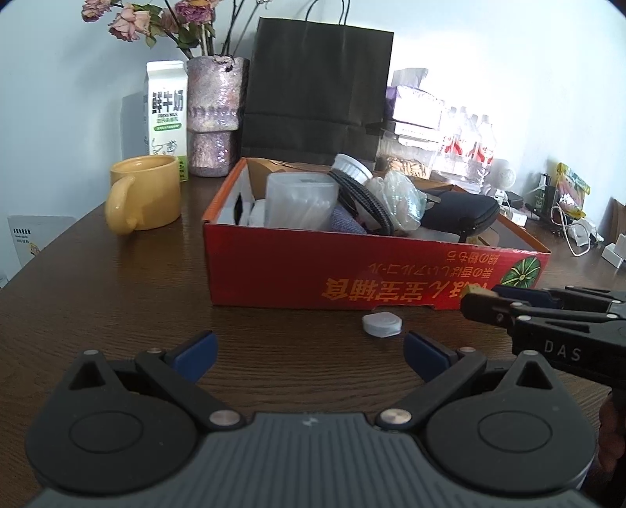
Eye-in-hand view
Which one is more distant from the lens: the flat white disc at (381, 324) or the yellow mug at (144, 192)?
yellow mug
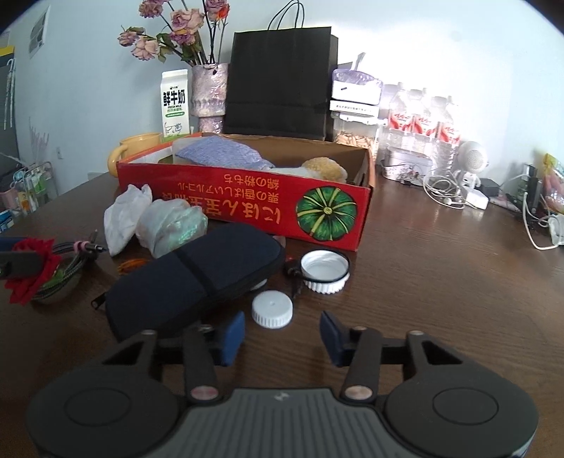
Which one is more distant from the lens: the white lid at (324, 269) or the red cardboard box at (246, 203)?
red cardboard box
